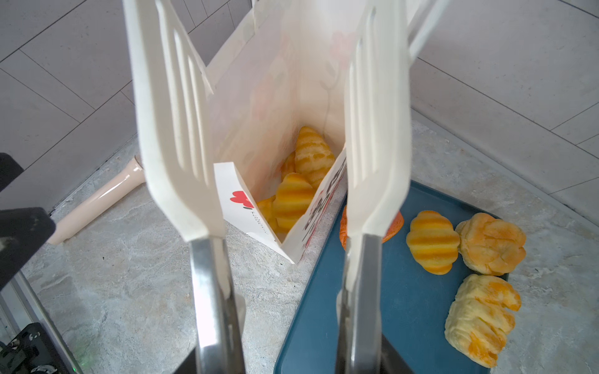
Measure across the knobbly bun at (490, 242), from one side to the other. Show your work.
Physical size ≈ 8.1 cm
Edge pixels: (479, 272), (499, 219)
Size in pixels = √((499 − 479)² + (272 − 219)²) = 57 px
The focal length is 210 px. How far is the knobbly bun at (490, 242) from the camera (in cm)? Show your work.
Depth = focal length × physical size ÷ size in pixels = 210 × 8.1 ÷ 57 = 29.8 cm
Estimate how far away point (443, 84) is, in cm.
37.8
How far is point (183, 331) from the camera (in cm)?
34.4
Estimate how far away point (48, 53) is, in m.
0.347
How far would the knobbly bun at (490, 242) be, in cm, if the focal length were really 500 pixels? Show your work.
Depth = focal length × physical size ÷ size in pixels = 500 × 8.1 ÷ 57 = 71.1 cm
